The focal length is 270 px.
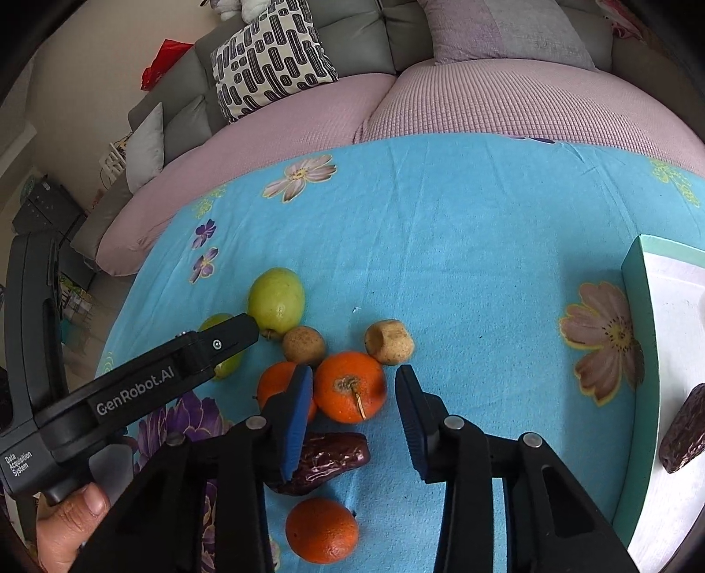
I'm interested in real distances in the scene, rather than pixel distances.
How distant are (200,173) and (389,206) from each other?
53.0 cm

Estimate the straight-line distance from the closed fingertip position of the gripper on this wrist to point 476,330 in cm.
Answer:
6.9

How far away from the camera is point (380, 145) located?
24.8cm

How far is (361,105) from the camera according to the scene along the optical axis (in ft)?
1.42

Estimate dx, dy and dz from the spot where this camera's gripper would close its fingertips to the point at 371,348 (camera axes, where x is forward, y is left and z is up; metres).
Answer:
(0.007, -0.009, 0.013)

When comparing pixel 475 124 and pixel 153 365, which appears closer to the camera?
pixel 153 365

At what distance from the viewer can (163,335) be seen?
224 millimetres

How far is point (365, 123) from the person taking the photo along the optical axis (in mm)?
381

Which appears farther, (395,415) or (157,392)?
(395,415)

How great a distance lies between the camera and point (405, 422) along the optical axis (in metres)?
0.09

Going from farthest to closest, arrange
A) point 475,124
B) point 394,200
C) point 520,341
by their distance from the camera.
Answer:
point 475,124 > point 394,200 > point 520,341

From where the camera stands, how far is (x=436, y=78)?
1.120 feet

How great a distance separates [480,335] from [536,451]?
0.256 ft

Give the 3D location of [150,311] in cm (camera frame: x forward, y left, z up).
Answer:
(25.6, 23.8, -0.9)

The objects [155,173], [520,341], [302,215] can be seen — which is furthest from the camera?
[155,173]

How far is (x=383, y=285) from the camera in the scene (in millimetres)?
167

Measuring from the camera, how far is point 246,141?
1.521 ft

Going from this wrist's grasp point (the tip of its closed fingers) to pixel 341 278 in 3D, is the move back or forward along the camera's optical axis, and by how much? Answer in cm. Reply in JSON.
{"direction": "forward", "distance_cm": 5.3}

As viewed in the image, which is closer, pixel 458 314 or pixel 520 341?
pixel 520 341

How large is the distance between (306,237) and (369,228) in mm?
54

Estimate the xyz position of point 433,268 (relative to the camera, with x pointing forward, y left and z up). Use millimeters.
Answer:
(159, -50, 21)

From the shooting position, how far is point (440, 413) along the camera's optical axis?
83 mm

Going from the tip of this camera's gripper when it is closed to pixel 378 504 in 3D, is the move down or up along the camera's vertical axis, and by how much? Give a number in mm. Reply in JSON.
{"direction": "down", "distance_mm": 60}

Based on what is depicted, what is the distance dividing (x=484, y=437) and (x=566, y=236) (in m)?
0.15

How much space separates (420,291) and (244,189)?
0.27 meters

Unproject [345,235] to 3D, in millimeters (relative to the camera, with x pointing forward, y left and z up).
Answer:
(200, 5, 52)
